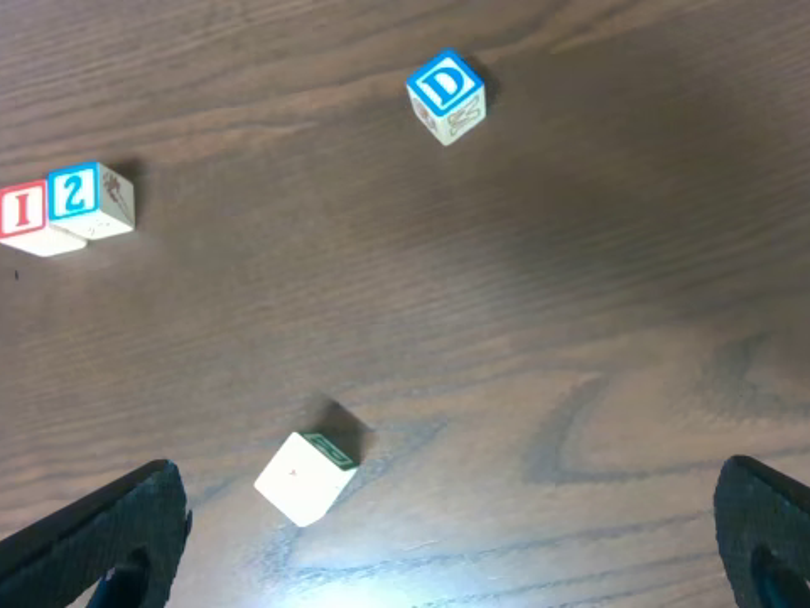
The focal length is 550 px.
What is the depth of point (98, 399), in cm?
29.5
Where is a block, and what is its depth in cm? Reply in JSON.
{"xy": [444, 86], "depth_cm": 27.6}
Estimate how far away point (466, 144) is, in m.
0.300
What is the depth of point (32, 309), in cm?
31.1
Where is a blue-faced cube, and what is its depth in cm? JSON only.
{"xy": [93, 196], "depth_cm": 28.5}
